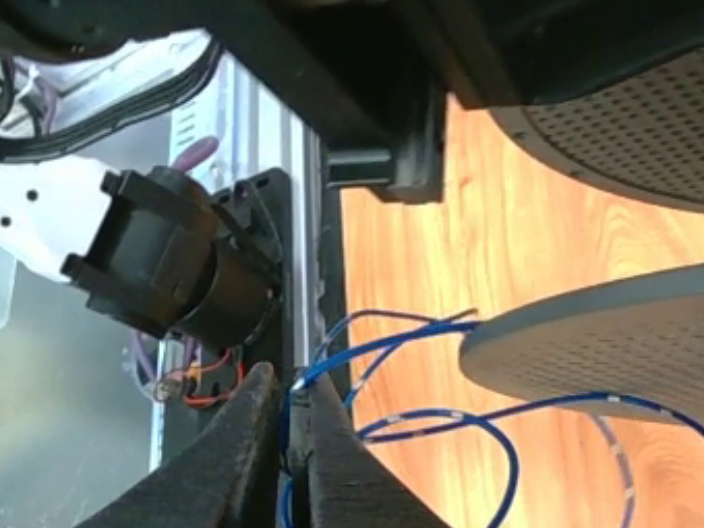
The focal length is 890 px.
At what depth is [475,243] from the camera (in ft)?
1.678

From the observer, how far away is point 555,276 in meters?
0.475

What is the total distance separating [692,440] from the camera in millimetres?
405

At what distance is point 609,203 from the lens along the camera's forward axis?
18.57 inches

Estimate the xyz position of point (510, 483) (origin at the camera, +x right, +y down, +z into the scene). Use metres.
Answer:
(0.078, 0.109, 0.442)

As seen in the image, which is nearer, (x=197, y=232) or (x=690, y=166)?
(x=690, y=166)

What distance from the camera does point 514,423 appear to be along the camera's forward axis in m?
0.455

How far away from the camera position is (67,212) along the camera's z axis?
44.7cm

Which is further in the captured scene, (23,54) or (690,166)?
(690,166)

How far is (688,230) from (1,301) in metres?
0.559

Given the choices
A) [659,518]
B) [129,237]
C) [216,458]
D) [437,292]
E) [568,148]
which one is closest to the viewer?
[216,458]

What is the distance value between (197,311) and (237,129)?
0.663 ft

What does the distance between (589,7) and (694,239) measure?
1.097 ft

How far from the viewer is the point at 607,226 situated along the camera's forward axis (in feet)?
1.537

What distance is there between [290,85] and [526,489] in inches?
14.19

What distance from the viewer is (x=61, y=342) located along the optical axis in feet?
2.284

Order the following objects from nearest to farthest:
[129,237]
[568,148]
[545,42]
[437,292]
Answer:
[545,42] < [568,148] < [129,237] < [437,292]

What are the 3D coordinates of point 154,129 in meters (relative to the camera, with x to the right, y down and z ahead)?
(-0.164, -0.111, 0.736)

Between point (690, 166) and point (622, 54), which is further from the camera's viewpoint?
point (690, 166)

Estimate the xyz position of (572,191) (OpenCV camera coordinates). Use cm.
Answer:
(12.0, -3.9, 48.8)

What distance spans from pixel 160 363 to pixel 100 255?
17.2cm

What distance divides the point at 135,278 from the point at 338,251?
0.149 metres

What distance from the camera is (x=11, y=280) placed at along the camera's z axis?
763mm
